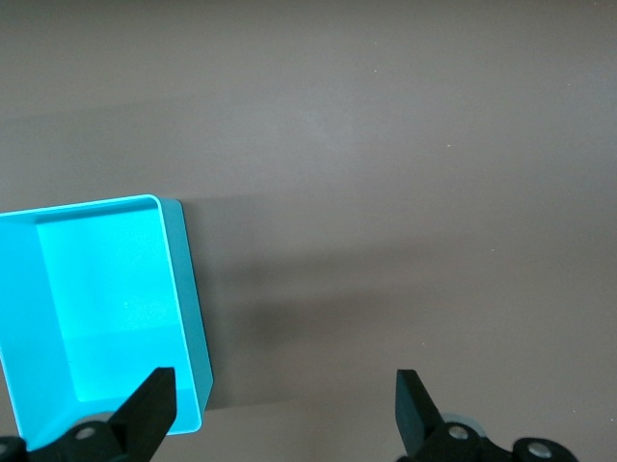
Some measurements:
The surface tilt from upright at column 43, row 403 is 6 deg.
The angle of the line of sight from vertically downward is 7 deg.
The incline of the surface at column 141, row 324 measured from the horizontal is 1 deg.
